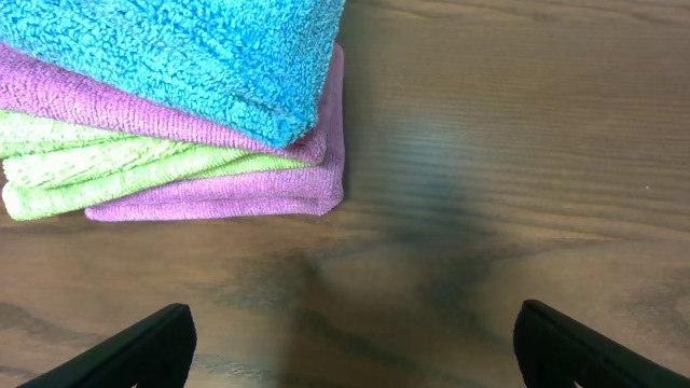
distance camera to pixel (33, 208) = 0.176 meters.
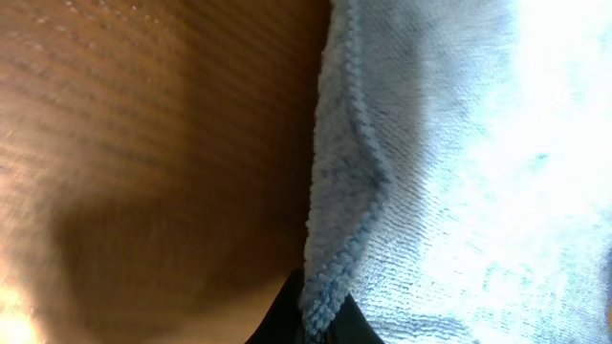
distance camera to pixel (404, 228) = 0.115 meters.
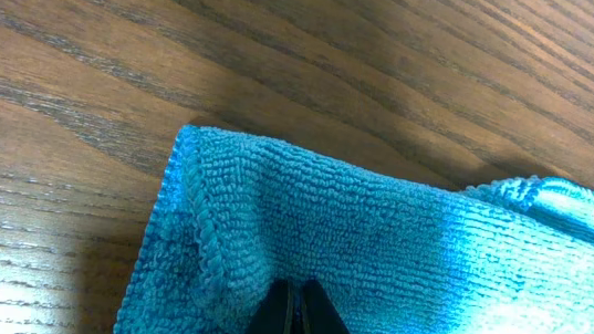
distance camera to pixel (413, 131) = 0.119 meters.
